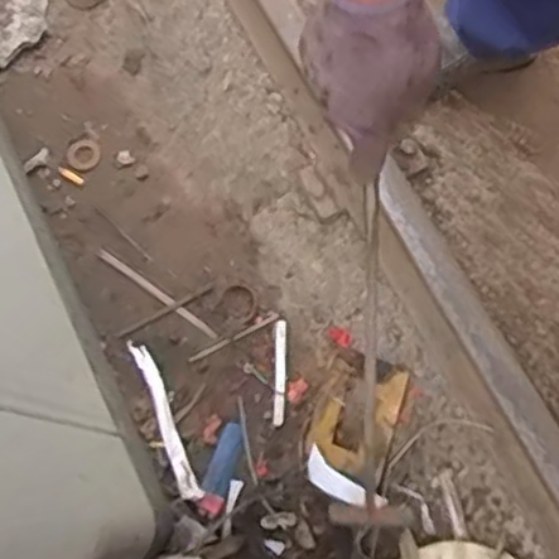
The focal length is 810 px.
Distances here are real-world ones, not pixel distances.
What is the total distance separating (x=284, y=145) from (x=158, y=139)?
0.215 metres

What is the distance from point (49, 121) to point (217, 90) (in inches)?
9.41

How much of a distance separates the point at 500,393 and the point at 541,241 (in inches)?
9.82

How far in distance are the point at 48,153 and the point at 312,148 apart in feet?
1.223

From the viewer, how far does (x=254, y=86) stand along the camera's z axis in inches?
39.85

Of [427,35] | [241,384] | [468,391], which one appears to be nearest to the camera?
[427,35]

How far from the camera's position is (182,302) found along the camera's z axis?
1041 mm

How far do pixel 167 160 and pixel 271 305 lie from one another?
0.829ft

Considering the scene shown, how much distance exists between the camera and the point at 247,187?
3.291ft

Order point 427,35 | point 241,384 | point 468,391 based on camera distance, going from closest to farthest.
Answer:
point 427,35
point 468,391
point 241,384

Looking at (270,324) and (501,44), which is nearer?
(501,44)

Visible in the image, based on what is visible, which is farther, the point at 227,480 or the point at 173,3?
the point at 173,3

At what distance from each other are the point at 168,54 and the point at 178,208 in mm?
215

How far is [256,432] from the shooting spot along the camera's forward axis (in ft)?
3.243

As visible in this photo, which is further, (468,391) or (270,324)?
(270,324)

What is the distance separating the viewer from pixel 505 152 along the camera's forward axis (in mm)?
1042

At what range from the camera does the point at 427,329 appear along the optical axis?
0.919 m

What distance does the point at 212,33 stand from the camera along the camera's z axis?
104.3 cm

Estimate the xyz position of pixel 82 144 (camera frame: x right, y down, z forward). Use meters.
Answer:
(-0.266, -0.184, 1.092)

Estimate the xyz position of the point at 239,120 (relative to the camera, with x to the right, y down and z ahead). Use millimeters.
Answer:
(-53, -208, 1044)

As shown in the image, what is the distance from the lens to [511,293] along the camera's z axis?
94.0 centimetres

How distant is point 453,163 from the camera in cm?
99.0

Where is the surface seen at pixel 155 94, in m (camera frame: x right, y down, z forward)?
(-0.171, -0.256, 1.100)
